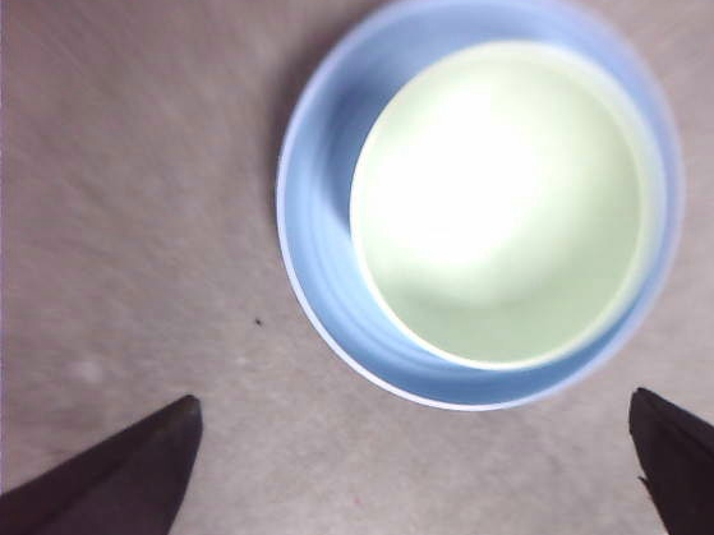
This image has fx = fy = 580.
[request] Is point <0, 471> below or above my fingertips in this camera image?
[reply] Below
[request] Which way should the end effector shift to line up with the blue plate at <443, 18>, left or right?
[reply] Right
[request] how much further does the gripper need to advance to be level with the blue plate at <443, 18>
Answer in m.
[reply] 0.20 meters
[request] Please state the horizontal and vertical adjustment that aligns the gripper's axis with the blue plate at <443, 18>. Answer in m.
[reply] 0.01 meters to the right, then 0.09 meters up
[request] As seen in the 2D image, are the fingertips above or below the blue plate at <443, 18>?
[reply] Below
